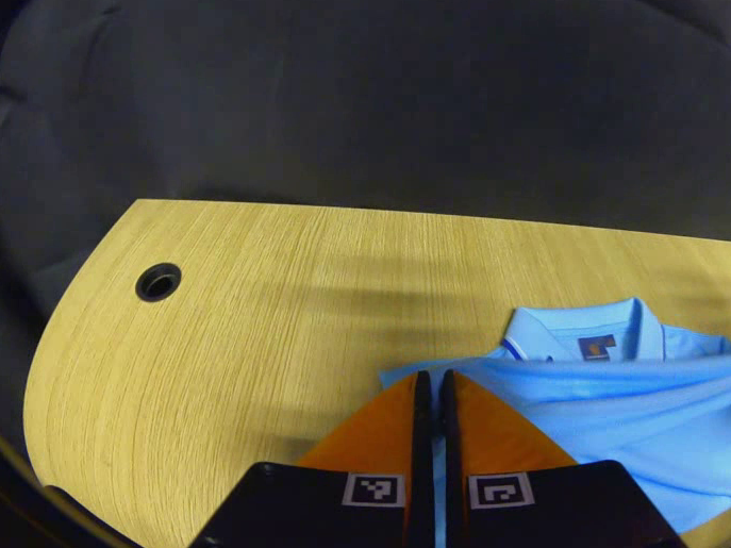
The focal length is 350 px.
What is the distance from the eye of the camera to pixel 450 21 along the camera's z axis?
189 millimetres

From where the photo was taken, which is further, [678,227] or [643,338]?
[678,227]

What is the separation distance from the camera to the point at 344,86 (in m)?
0.255

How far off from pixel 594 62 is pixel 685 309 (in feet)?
1.080

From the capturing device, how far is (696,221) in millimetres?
310

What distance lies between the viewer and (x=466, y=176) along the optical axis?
0.325 m

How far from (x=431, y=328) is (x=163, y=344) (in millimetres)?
245

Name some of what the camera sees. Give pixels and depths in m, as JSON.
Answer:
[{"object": "worktop", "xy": [234, 335], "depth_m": 0.278}]

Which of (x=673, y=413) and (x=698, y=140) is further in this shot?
(x=698, y=140)

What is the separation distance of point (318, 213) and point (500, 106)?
239 millimetres

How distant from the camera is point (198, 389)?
24.0 centimetres

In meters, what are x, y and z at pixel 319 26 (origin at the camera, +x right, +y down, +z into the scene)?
(-0.052, -0.223, 0.206)

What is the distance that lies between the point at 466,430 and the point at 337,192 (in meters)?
0.323

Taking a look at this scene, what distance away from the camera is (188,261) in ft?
1.124

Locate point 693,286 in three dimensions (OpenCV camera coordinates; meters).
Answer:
(0.412, 0.032, 0.284)

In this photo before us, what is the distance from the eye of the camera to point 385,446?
93 mm

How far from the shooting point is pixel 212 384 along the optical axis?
0.244 m
